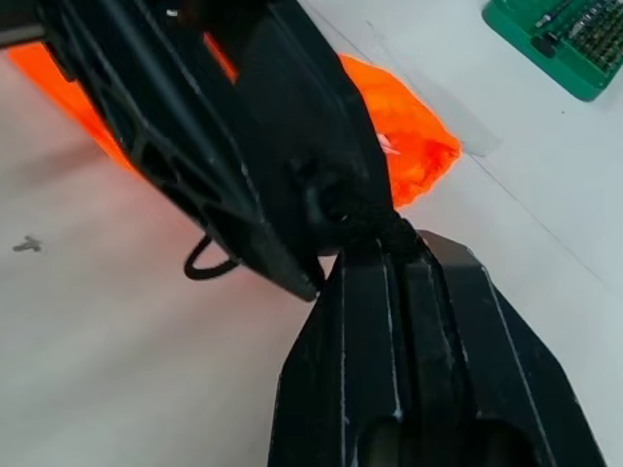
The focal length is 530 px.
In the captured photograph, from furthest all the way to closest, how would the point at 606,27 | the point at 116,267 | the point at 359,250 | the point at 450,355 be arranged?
the point at 606,27, the point at 116,267, the point at 359,250, the point at 450,355

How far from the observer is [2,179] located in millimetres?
206

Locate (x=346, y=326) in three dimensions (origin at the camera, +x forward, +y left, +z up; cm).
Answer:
(6.6, -0.4, -1.1)

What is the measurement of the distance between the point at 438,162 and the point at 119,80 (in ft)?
0.571

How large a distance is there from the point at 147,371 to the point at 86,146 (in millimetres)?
99

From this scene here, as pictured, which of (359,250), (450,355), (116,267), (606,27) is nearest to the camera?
(450,355)

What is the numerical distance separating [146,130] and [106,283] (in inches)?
4.99

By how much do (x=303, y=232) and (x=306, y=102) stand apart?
0.027 m

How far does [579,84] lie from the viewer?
36.7 centimetres

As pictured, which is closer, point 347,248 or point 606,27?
point 347,248

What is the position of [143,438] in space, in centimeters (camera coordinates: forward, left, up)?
(18.0, 5.5, -6.7)

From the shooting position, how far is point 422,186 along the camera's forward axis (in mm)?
233

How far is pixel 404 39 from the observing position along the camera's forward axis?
33.9 centimetres

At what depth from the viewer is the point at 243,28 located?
0.110 m

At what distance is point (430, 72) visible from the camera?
33.2cm

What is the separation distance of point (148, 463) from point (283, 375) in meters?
0.135

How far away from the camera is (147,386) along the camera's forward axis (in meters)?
0.188

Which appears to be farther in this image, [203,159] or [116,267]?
[116,267]

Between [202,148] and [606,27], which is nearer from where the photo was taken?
[202,148]

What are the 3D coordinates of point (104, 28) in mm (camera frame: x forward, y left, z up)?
(89, 35, 35)

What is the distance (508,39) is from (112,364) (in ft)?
1.136

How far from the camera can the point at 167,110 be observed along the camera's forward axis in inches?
3.44

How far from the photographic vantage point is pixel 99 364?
0.610 ft
